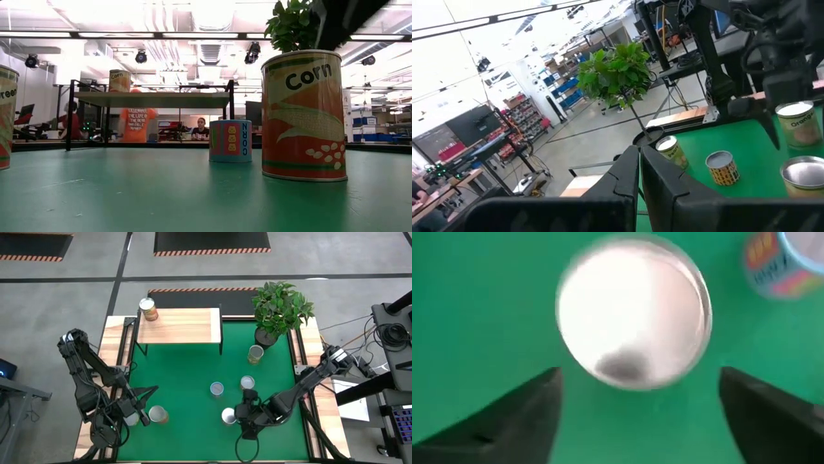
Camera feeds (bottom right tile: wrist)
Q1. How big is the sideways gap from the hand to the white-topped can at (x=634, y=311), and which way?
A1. Left 0.5 cm.

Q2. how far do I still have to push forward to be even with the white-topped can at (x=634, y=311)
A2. Roughly 4.1 cm.

